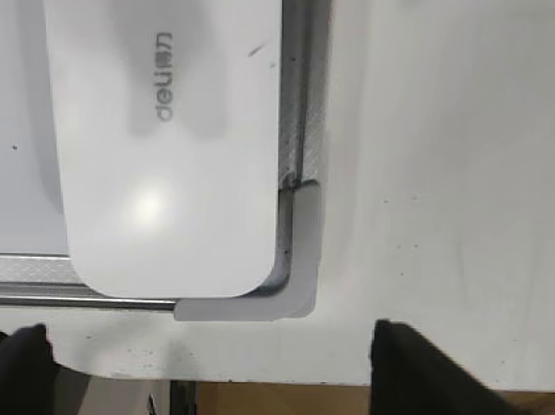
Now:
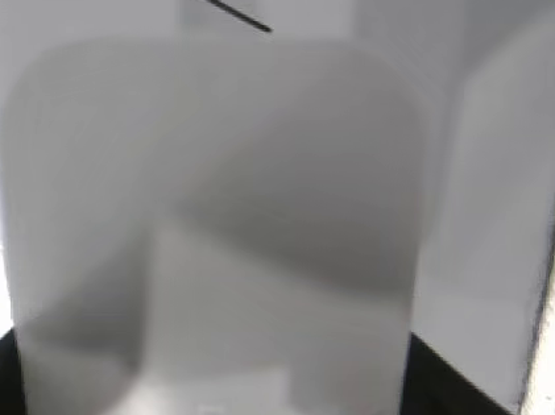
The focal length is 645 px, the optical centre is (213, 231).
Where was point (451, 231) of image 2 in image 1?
out of view
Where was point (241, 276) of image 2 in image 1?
out of view
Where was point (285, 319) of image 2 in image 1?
out of view
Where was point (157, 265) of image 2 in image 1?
out of view
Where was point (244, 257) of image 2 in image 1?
out of view
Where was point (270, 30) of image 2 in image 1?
out of view
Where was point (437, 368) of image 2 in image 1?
on the gripper
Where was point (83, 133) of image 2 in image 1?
out of view
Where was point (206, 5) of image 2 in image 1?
out of view
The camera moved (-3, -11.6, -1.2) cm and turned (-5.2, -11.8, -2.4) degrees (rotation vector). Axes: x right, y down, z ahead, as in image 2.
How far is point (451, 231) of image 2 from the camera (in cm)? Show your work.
Same point in image 1: out of view, so can't triangulate
Depth by eye ≈ 18.7 cm
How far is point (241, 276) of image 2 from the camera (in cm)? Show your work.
Same point in image 1: out of view, so can't triangulate
Depth by eye ≈ 9.4 cm
